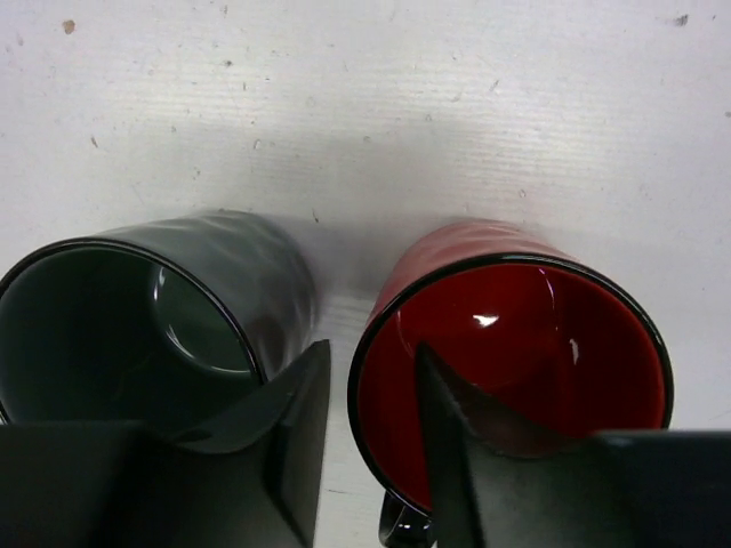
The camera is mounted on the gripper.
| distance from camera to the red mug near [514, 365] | 19.6 cm |
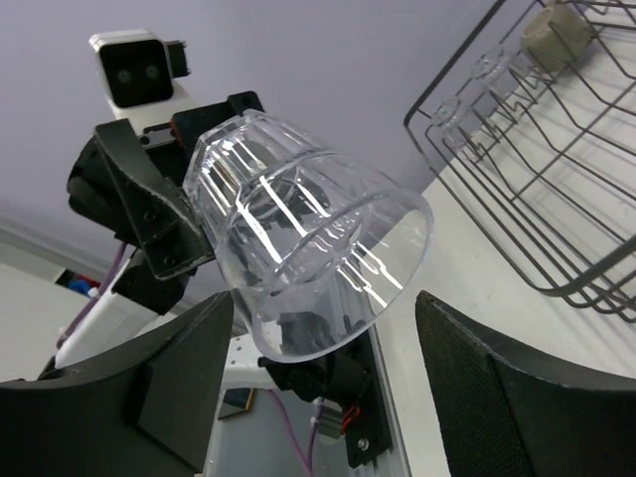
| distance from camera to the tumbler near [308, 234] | 12.6 cm |
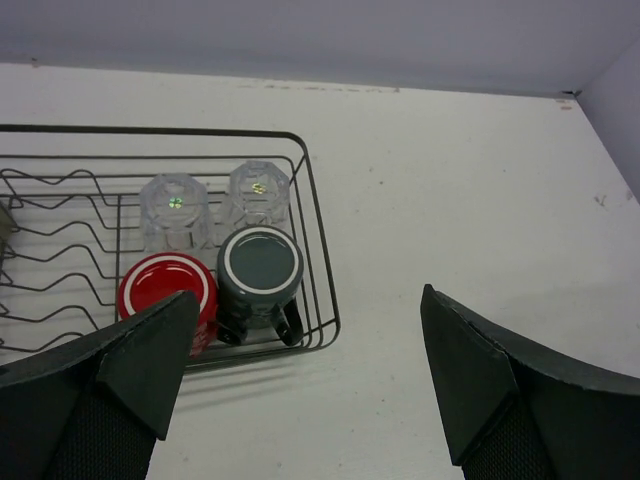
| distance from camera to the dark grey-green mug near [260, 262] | 36.9 cm |
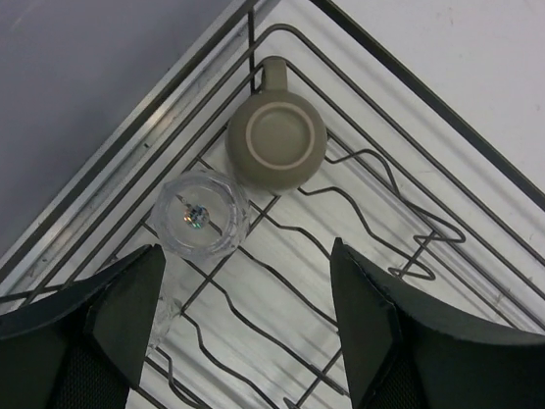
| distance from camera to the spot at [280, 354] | 29.6 cm |
